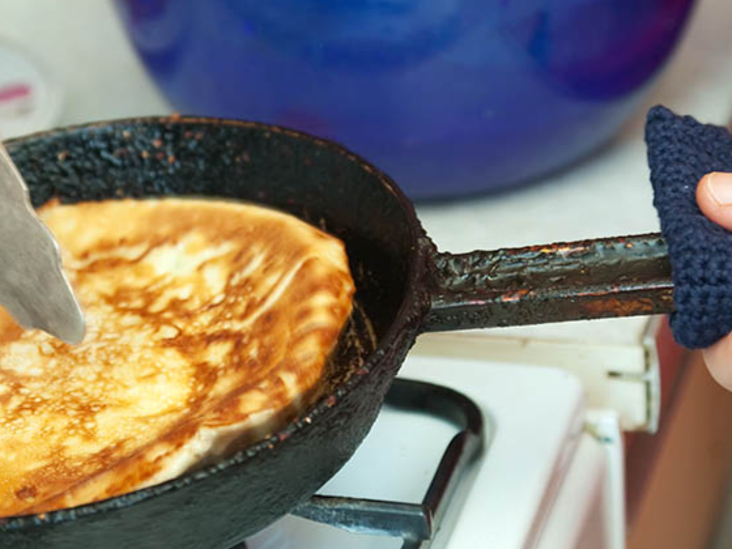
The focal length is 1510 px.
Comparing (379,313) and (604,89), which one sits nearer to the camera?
(379,313)

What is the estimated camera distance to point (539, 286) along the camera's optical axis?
0.62 m

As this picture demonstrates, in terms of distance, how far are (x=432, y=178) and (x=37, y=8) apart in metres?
0.52

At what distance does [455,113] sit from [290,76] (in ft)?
0.33

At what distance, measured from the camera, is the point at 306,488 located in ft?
1.95

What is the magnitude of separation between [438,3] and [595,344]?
0.21 meters

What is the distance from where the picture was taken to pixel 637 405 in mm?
824

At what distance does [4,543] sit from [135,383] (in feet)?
0.50

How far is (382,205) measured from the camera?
2.40 feet

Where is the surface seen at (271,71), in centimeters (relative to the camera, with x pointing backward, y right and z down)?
(-90, -6, -12)

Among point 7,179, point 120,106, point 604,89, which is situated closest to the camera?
point 7,179

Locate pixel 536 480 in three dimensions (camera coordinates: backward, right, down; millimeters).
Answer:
(-708, 79, 95)

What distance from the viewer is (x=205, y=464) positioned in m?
0.59

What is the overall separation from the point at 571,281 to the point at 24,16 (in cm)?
80

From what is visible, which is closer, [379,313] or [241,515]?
[241,515]

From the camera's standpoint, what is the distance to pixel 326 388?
0.65 m

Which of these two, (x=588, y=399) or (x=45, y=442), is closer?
(x=45, y=442)

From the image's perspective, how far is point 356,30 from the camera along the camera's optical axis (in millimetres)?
863

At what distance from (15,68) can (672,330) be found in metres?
0.65

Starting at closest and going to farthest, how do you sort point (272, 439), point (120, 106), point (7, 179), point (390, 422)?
point (272, 439) → point (7, 179) → point (390, 422) → point (120, 106)

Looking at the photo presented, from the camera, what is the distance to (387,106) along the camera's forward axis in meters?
0.89

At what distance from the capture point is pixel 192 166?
2.66ft

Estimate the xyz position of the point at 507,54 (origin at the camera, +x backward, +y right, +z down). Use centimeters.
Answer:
(-88, 8, -13)
